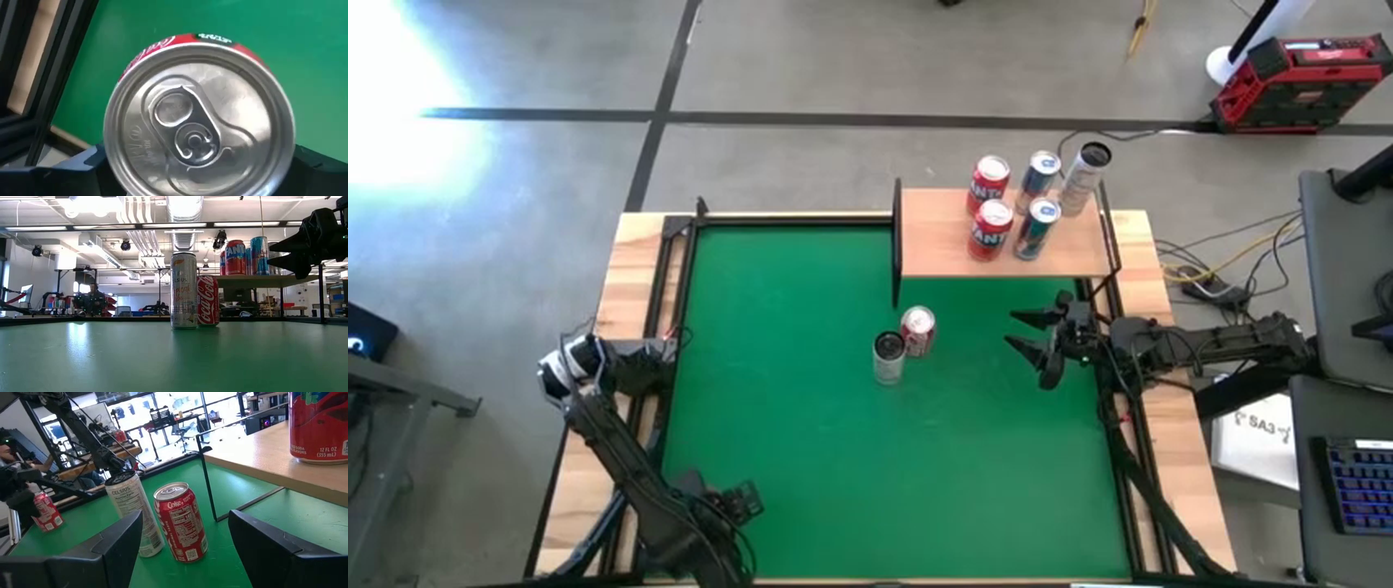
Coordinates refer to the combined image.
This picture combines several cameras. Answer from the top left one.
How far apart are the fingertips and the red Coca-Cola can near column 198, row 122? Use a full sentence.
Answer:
The red Coca-Cola can near column 198, row 122 lies roughly 4.9 centimeters from the fingertips.
